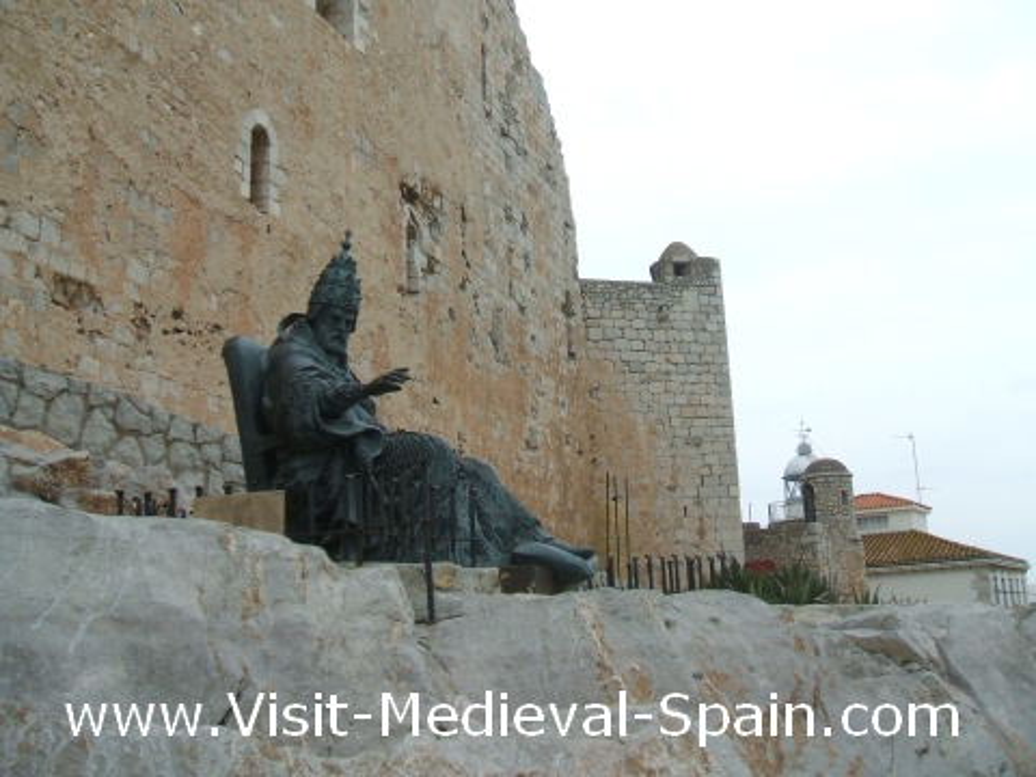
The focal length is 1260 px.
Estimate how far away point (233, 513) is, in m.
5.09
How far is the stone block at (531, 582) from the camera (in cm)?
532.6
